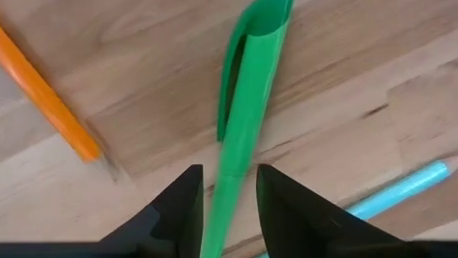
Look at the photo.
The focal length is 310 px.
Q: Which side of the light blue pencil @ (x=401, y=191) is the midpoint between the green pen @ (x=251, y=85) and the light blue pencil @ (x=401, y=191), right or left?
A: Left.
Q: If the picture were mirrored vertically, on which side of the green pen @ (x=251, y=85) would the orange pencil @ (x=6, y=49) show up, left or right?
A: Left.
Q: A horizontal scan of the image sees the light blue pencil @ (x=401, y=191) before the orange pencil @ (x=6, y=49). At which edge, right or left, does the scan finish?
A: Left.
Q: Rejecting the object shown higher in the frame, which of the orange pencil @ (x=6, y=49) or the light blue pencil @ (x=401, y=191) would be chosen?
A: The light blue pencil.
